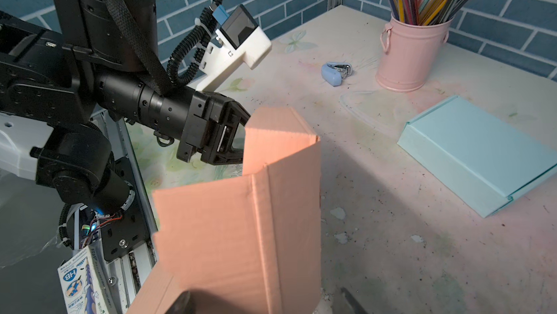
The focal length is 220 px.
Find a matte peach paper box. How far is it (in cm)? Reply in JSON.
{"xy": [238, 239], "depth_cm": 8.5}
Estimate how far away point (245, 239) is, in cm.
8.4
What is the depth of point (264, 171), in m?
0.080
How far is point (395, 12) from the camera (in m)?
0.378
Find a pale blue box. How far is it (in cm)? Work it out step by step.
Location: (485, 159)
Edges: (449, 188), (505, 122)
Size in pixels = sqrt((505 - 449)^2 + (188 - 122)^2) = 87 px
Actual size: about 11.8 cm
Distance = focal length * actual size / size in pixels = 220 * 11.8 / 87 = 29.8 cm
